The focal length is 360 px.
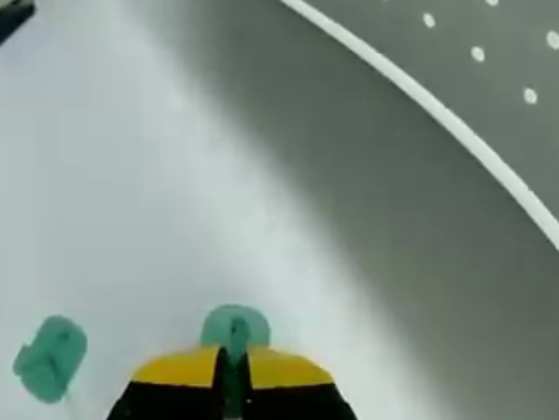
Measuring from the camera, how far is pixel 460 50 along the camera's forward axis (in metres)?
0.12

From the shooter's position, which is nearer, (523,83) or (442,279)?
(523,83)

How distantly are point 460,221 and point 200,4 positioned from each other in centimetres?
23.3

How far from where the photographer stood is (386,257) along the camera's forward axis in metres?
0.14

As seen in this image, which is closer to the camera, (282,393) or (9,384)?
(282,393)

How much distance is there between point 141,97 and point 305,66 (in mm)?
101

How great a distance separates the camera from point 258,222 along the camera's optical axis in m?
0.16

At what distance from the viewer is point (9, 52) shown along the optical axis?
0.29 meters

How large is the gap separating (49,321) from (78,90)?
168 mm

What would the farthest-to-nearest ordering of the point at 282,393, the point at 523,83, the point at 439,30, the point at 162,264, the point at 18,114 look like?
the point at 18,114, the point at 162,264, the point at 439,30, the point at 523,83, the point at 282,393

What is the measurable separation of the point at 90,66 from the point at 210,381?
25.1 centimetres

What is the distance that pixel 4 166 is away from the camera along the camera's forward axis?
20.8 centimetres

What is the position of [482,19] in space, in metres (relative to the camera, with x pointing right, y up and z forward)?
(0.074, 0.063, 0.101)

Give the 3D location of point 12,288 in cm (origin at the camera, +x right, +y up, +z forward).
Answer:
(-14.7, -4.9, 16.2)

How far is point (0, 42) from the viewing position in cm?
30.7

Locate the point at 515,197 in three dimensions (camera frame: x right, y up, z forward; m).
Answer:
(0.105, 0.003, 0.138)

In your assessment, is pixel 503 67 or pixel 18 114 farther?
pixel 18 114

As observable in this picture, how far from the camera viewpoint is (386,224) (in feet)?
0.48

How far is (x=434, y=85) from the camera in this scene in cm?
15.1

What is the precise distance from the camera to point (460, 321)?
0.407 feet

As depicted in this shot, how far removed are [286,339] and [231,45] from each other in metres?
0.17

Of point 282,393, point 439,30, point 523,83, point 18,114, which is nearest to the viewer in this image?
point 282,393

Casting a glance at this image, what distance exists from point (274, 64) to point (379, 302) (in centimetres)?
14.0
